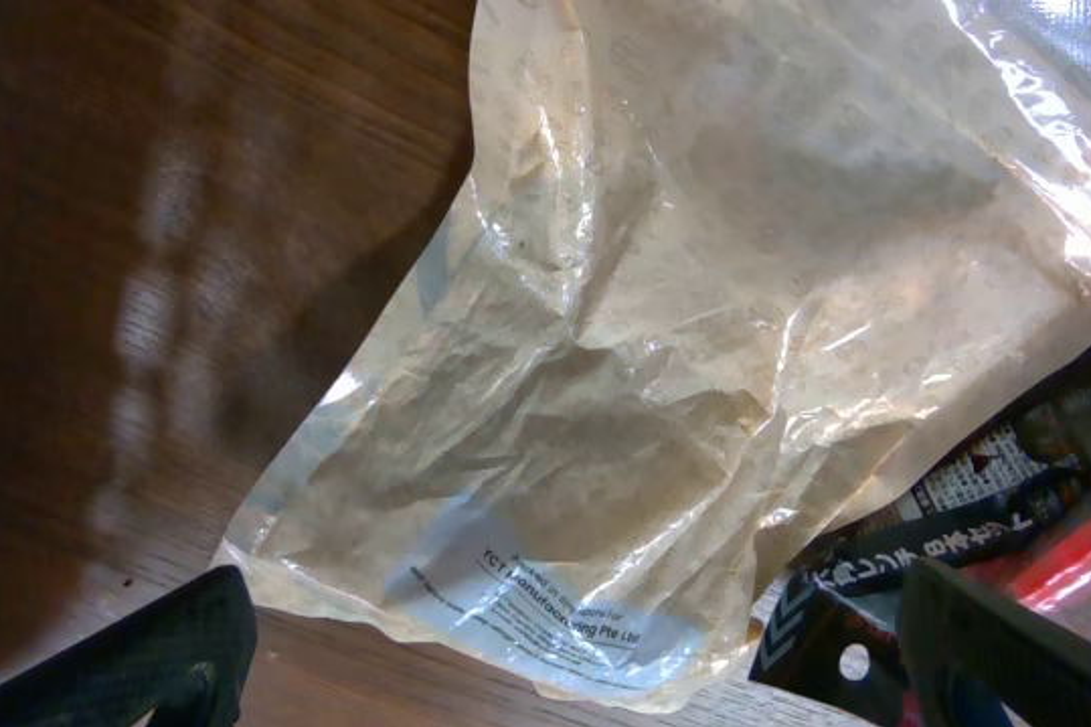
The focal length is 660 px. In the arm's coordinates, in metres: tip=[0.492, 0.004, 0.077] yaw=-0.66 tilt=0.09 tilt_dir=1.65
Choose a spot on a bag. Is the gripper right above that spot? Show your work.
Bag: at (818, 211)
Going straight down, the gripper lands at: (596, 409)
Gap right in the image ~ 0.050 m
Gap up in the image ~ 0.044 m
Image right, in the arm's axes = (cos(yaw), sin(yaw)) = (cos(-0.66), sin(-0.66)) = (0.790, -0.613)
Image up, in the arm's axes = (-sin(yaw), cos(yaw)) = (0.613, 0.790)
Move = gap right * image right + gap up * image up = 0.050 * (0.790, -0.613) + 0.044 * (0.613, 0.790) = (0.066, 0.004) m
Goal = tip + move = (0.492, 0.004) + (0.066, 0.004) = (0.558, 0.008) m
Distance to move = sqrt(0.066**2 + 0.004**2) = 0.066 m
Lined up (within 0.02 m)? 0.066 >= 0.02, so no
